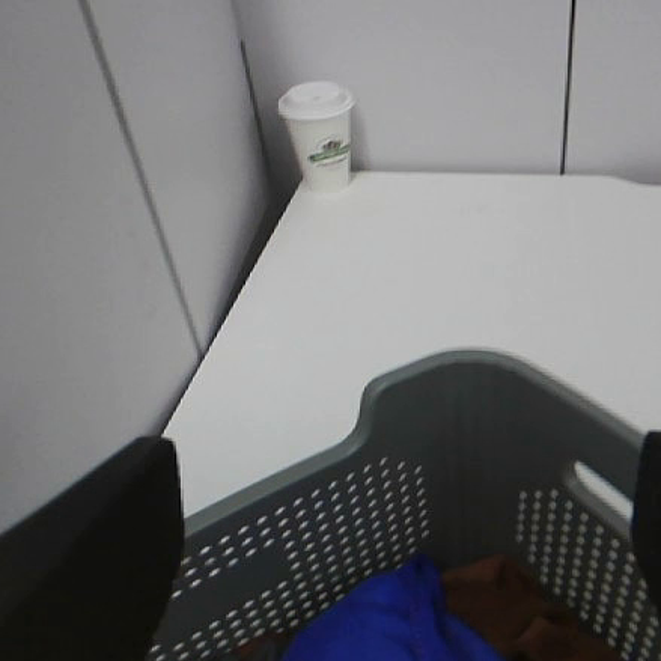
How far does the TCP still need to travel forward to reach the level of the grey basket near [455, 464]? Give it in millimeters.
The forward distance from the fingertips along the gripper's pointing direction to the grey basket near [455, 464] is 274 millimeters.
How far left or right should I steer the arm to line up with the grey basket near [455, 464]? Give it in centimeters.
With respect to the gripper tips, the lateral displacement of the grey basket near [455, 464] is 3.3 centimeters to the right.
